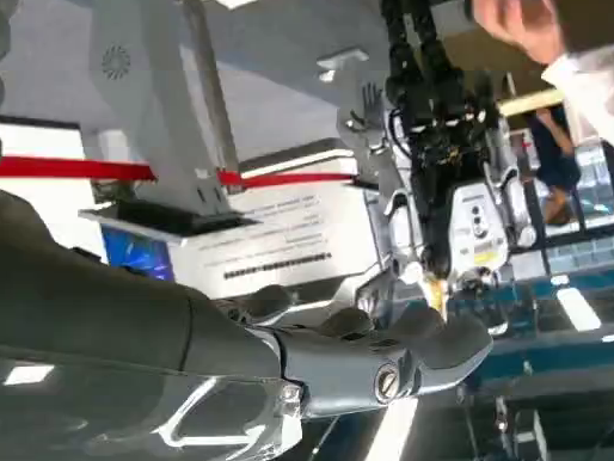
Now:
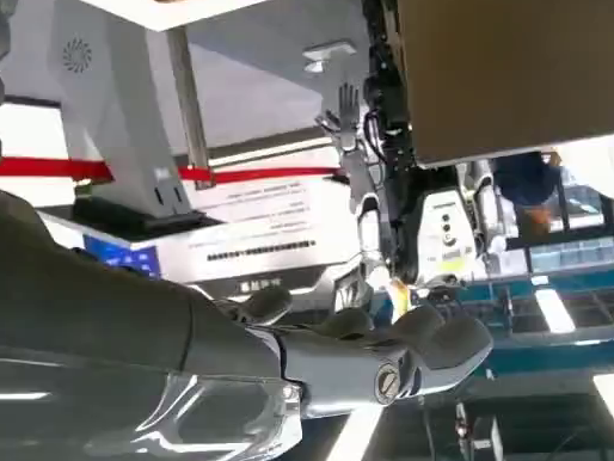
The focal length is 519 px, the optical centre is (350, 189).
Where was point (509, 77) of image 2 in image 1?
out of view
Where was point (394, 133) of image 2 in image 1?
[419, 129]
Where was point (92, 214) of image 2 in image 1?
[138, 214]
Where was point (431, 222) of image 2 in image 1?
[462, 215]
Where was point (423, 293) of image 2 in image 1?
[457, 287]
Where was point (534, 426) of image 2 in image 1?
[572, 423]
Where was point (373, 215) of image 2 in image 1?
[403, 211]
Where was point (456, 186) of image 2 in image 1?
[484, 179]
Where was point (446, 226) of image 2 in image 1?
[476, 218]
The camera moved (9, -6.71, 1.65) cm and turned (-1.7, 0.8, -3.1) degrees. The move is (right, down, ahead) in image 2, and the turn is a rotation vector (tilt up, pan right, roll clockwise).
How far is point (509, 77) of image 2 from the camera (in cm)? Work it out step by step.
Match in image 1: out of view, so can't triangulate
Estimated depth: about 28.1 cm
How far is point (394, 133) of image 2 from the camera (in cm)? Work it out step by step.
Match in image 1: (419, 129)
Lens distortion: small
With the camera's turn undone = (419, 129) rotated by (1.7, -0.8, 3.1) degrees = (415, 117)
Shift in x = 415 - 394 = 21 px
Pixels from centre = 415 - 350 = 65 px
Depth = (focal length * move right - pixels from centre * move ahead) / shift = (519 * 9 - 65 * 1.65) / 21 = (4671 - 107.25) / 21 = 4563.75 / 21 = 217.3 cm
